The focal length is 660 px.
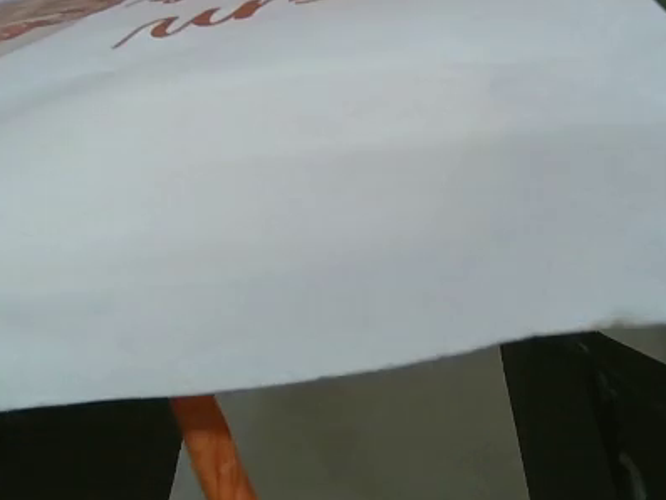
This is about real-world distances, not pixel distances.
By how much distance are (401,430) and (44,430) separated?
19.6cm

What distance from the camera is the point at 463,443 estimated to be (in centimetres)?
25.2

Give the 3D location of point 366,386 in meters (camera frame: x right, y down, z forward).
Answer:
(0.014, 0.055, 0.269)

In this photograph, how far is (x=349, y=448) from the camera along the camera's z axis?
10.28 inches

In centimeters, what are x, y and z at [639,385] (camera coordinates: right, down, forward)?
(4.1, 1.8, 8.8)

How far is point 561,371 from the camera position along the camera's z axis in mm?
107

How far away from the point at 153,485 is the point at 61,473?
38 mm

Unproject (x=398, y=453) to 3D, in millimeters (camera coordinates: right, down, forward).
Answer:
(25, 78, 256)

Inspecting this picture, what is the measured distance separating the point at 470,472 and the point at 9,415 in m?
0.201

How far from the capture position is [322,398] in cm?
27.2

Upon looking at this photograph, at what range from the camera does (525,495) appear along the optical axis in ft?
0.785

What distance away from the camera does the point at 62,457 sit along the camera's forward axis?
0.083 m

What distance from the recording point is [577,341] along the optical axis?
0.105 meters

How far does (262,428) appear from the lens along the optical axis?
10.73 inches

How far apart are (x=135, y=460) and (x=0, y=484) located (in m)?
0.042

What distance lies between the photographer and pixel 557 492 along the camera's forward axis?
11.0 cm
